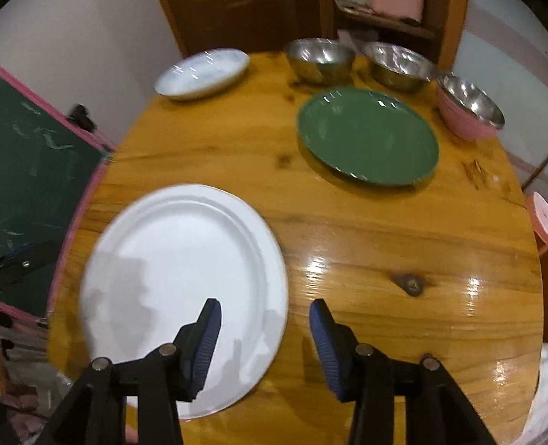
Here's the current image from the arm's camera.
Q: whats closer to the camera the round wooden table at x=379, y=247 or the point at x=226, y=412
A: point at x=226, y=412
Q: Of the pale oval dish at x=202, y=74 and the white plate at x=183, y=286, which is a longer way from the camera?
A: pale oval dish
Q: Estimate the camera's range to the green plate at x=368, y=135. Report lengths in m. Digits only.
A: 0.256
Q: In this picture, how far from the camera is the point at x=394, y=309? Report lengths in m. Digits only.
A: 0.174
